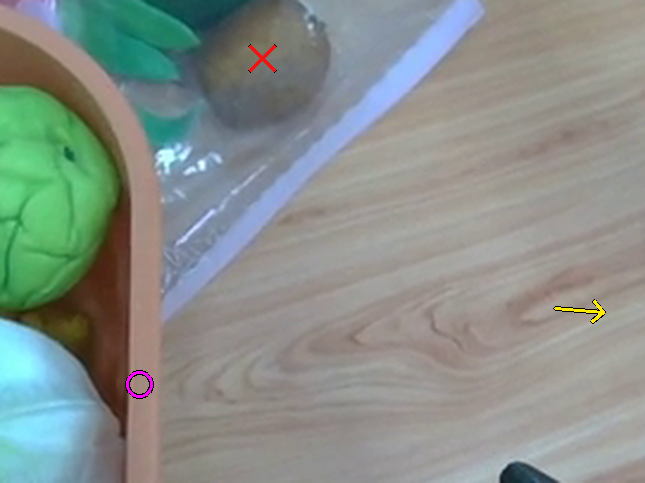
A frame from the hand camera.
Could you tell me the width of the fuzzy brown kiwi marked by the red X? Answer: 0.065 m
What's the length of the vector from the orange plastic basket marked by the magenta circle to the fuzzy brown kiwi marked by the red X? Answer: 0.232 m
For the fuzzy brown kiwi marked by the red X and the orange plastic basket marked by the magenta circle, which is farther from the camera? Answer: the fuzzy brown kiwi
